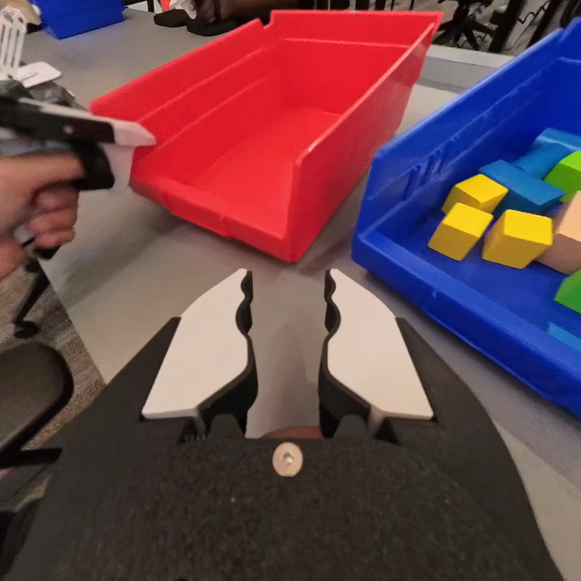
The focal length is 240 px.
the surface at x=526, y=32 rearward offset from the surface at x=547, y=412 ... 61.7 inches
the dark chair at x=31, y=386–the red bin at x=361, y=126 distance ... 12.4 inches
closer: the surface at x=343, y=107 or the dark chair at x=31, y=386 ... the dark chair at x=31, y=386
the blue bin at x=440, y=292 z-depth ... 5.7 inches
camera-nearest of the surface at x=268, y=340 and the surface at x=239, y=198 ... the surface at x=268, y=340
